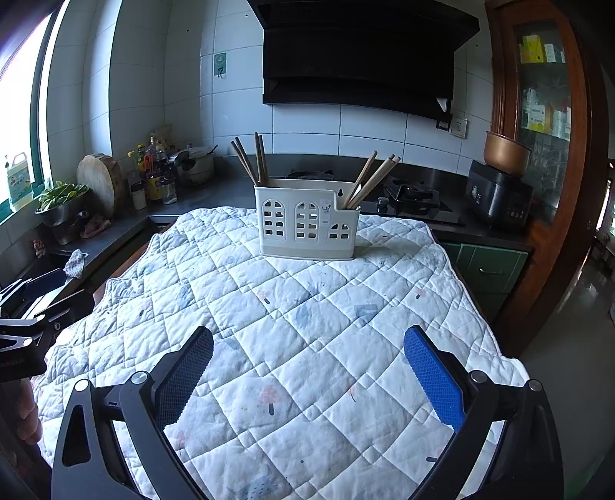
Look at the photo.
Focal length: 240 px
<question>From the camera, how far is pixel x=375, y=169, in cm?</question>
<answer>Close to 107.9cm.</answer>
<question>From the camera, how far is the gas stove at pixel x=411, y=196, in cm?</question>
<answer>Close to 86.0cm.</answer>
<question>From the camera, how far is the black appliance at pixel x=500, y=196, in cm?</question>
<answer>Close to 65.3cm.</answer>
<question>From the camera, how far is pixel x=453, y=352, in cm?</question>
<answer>Close to 27.4cm.</answer>
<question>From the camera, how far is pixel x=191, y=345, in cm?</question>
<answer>Close to 8.8cm.</answer>
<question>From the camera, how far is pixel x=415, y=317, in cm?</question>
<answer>Close to 33.6cm.</answer>
